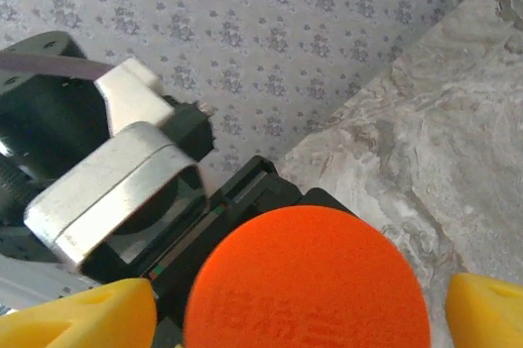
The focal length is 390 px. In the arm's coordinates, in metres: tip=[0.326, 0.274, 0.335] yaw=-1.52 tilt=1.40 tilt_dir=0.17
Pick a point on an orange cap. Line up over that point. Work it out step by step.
Orange cap: at (305, 297)
Spot straight below the gripper: (300, 294)
Offset right in the image ≈ 0.011 m
Offset up in the image ≈ -0.013 m
Image right, in the arm's axes = (cos(yaw), sin(yaw)) = (cos(-1.52), sin(-1.52)) = (0.051, -0.999)
Image up, in the arm's axes = (-sin(yaw), cos(yaw)) = (0.999, 0.051)
Move = offset right × image right + offset up × image up = 0.011 × (0.051, -0.999) + (-0.013) × (0.999, 0.051) = (-0.012, -0.012) m
Goal = tip + move = (0.326, 0.274) + (-0.012, -0.012) = (0.314, 0.262) m
Distance to move = √((-0.012)² + (-0.012)²) = 0.017 m
Lined up before the move (within 0.02 m)? 0.017 < 0.02, so yes
